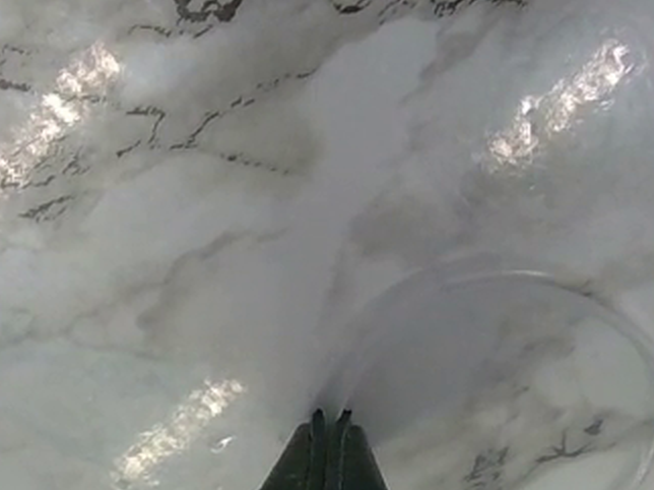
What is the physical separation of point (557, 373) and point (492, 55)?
0.058 m

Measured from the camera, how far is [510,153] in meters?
0.128

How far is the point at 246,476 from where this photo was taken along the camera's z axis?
0.153m

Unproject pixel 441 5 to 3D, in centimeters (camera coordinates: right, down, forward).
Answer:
(1.7, -3.5, 12.0)

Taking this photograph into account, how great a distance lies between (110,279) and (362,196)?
0.148 feet

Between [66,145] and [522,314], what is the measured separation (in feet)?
0.264

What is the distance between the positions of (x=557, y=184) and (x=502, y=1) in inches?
1.17

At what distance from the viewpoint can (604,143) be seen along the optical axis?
127mm

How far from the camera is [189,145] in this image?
0.421ft

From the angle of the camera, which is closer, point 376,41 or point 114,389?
point 376,41

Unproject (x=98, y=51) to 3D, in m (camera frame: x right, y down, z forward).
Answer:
(-0.034, -0.028, 0.123)

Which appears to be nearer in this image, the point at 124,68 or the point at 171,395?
the point at 124,68

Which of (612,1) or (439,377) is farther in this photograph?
(439,377)

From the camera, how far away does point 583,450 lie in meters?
0.149

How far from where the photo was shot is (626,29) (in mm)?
120

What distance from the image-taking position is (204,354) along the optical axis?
143 millimetres

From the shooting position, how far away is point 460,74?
12.3 cm

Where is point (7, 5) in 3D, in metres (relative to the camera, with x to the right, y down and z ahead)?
(-0.046, -0.034, 0.121)

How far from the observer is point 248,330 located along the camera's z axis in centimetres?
14.1
